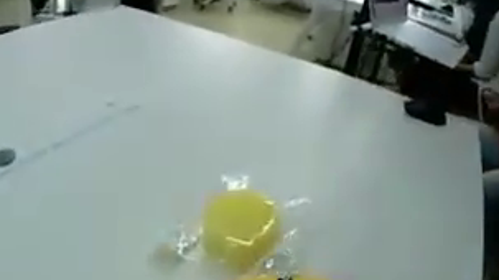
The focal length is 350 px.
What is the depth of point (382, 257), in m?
0.361
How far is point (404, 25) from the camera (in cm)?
103.4
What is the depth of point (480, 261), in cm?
36.6
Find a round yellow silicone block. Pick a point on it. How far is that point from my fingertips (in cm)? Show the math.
Where the fingertips would meet: pixel (276, 248), depth ≈ 12.4 cm
Round yellow silicone block: pixel (241, 223), depth ≈ 32.9 cm
Ahead = object depth - fingertip depth = 32.9 - 12.4 = 20.5 cm
Right of the fingertips ≈ -3.8 cm
Down from the fingertips ≈ 5.7 cm
Distance = √(ahead² + right² + down²) = √(20.5² + (-3.8)² + 5.7²) = 21.6 cm
